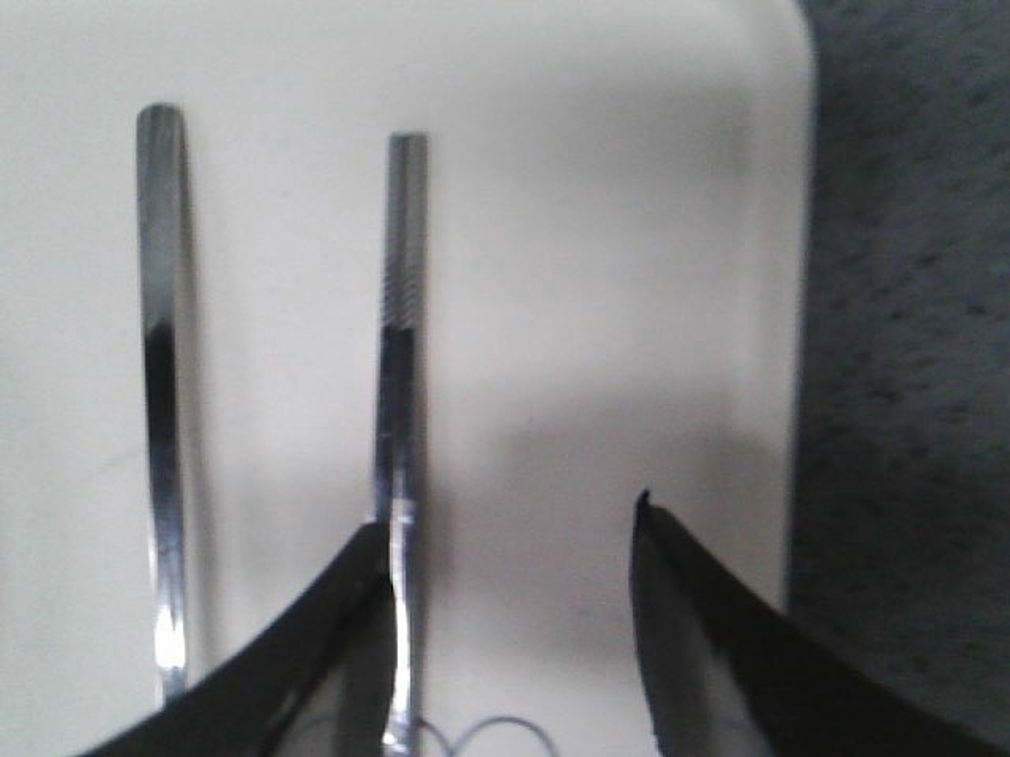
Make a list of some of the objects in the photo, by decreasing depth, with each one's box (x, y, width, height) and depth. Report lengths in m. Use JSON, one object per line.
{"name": "metal rod", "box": [137, 104, 49, 599], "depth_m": 0.169}
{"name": "metal rod", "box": [372, 134, 56, 623], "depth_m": 0.163}
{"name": "white plastic tray", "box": [0, 0, 811, 757], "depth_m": 0.163}

